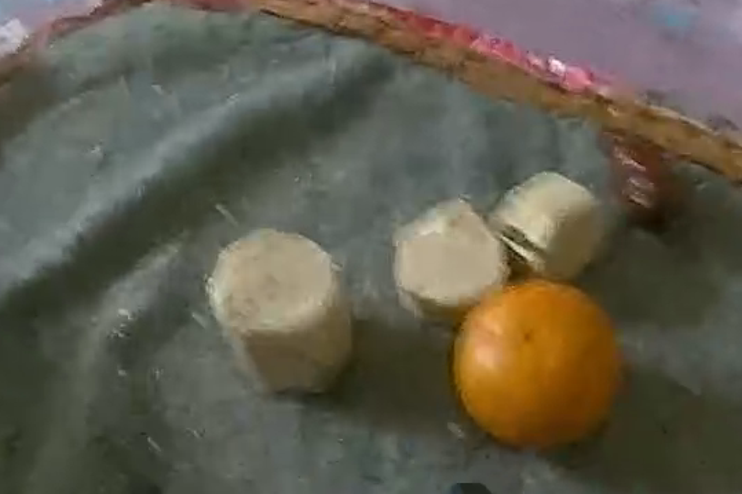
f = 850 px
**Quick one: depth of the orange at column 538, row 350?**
158mm.

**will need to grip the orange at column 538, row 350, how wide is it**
34mm.

